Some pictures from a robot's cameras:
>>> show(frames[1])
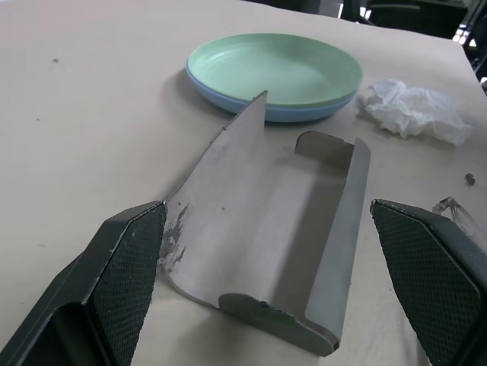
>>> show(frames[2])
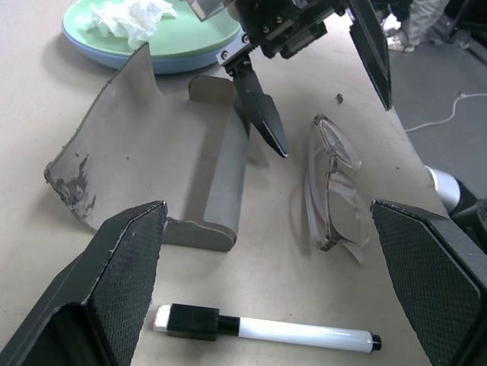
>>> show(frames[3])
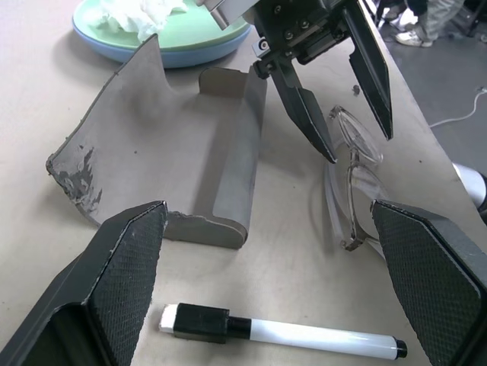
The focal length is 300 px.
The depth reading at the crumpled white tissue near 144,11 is 29.3 cm.
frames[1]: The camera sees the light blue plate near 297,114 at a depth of 25.5 cm.
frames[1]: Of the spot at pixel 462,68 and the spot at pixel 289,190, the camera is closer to the spot at pixel 289,190.
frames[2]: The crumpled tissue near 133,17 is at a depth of 29.9 cm.
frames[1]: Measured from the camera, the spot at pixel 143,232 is 8.3 cm away.
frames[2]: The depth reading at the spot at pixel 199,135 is 23.2 cm.
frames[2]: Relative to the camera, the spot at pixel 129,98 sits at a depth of 20.4 cm.
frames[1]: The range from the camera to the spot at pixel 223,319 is 14.2 cm.
